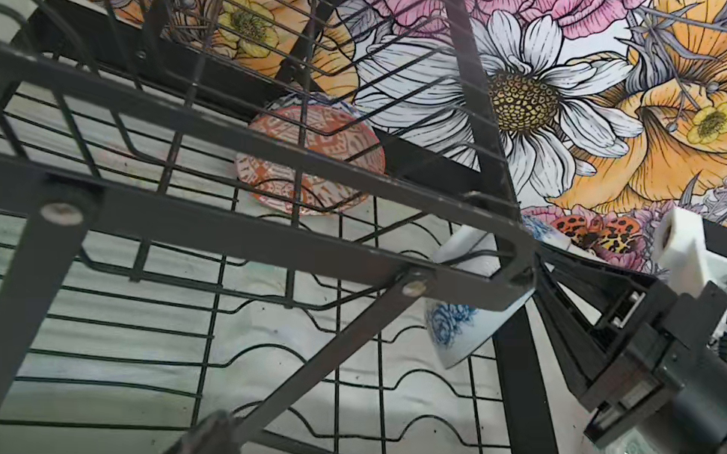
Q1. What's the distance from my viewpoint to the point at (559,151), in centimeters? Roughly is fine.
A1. Approximately 59 cm

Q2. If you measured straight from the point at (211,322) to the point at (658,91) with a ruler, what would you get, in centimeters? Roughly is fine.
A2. Approximately 50 cm

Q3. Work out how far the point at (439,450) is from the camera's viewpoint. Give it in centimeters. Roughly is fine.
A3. Approximately 41 cm

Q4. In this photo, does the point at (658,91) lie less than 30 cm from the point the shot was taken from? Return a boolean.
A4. False

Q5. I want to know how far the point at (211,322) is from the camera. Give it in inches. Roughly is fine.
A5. Approximately 15 in

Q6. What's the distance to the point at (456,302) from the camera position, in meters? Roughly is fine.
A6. Approximately 0.19 m

